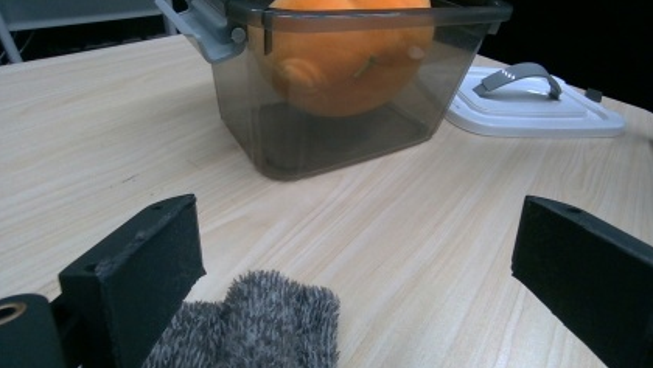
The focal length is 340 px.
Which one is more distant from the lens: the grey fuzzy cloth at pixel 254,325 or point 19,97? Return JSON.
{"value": "point 19,97"}

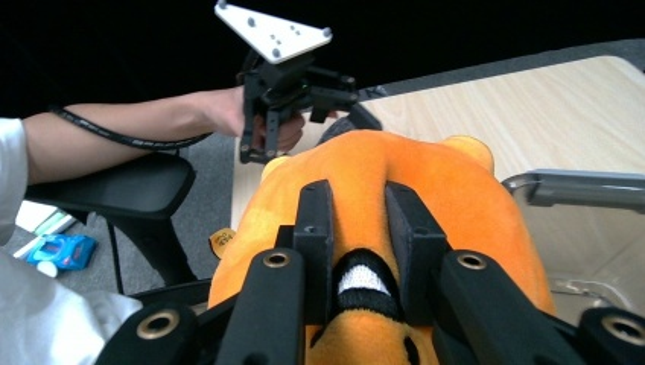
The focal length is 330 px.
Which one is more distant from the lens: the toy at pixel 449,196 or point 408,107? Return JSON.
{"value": "point 408,107"}

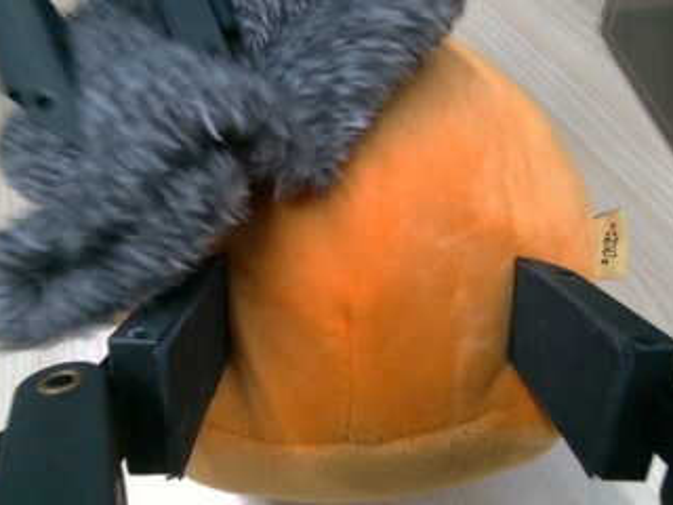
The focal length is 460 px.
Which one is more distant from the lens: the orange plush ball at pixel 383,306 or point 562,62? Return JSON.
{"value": "point 562,62"}

